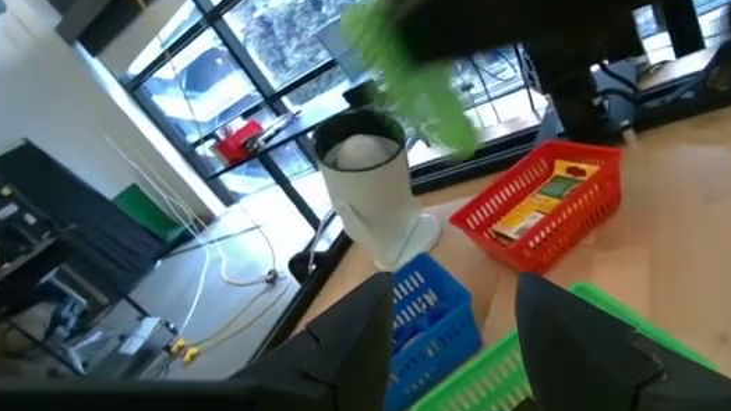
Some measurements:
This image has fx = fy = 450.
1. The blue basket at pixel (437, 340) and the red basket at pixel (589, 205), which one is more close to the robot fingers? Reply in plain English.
The blue basket is nearest.
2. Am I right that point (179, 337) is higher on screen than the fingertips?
No.
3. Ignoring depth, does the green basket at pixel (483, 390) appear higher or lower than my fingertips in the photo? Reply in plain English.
In the photo, the green basket at pixel (483, 390) appears lower than the fingertips.
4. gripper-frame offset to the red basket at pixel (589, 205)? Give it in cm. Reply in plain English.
In the end effector's own frame, reaching the red basket at pixel (589, 205) takes a move of 16.1 centimetres to the right, 8.5 centimetres down and 31.7 centimetres forward.
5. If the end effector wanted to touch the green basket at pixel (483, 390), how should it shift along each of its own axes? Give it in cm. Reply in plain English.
Head 3.8 centimetres to the right, 16.4 centimetres down and 15.3 centimetres forward.
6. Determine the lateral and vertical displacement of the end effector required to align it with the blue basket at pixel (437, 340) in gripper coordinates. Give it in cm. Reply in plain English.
The alignment correction needed for the blue basket at pixel (437, 340) in the end effector's frame is 1.0 centimetres to the right and 17.0 centimetres down.
